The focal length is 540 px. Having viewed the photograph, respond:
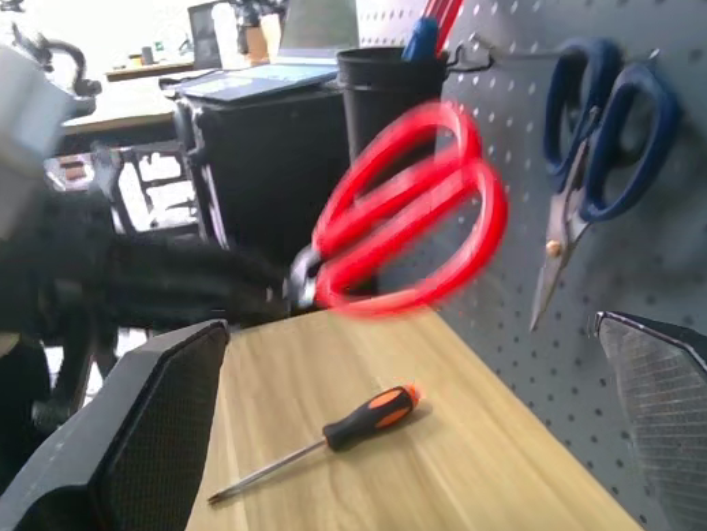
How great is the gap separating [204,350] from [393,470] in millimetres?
321

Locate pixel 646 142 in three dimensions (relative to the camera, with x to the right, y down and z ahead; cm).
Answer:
(12.9, -5.4, 23.5)

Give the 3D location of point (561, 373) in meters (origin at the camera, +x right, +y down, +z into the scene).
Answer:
(0.144, 0.075, 0.366)

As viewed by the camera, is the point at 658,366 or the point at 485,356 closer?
the point at 658,366

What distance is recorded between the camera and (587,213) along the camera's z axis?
0.260 m

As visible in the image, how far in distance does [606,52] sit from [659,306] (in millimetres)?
126

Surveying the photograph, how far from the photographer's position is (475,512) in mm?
337

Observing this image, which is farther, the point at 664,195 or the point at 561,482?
the point at 561,482

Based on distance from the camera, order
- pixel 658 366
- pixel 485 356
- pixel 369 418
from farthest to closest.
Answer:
pixel 485 356, pixel 369 418, pixel 658 366

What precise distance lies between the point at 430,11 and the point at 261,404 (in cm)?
33.5

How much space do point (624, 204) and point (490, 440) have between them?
0.221 meters

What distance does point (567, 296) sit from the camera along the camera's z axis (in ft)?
1.121

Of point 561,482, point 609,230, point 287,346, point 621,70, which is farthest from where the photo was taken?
point 287,346

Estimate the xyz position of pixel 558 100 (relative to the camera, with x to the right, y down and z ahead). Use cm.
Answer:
(10.4, -8.4, 27.4)

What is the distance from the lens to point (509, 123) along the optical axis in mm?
366

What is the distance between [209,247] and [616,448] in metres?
0.271

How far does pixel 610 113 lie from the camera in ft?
0.763

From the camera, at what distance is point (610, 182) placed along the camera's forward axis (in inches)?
10.00

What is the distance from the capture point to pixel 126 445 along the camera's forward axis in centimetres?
6.5

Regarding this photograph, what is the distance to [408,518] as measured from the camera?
1.114ft

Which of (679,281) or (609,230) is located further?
(609,230)

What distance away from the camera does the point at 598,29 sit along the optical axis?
0.904 feet
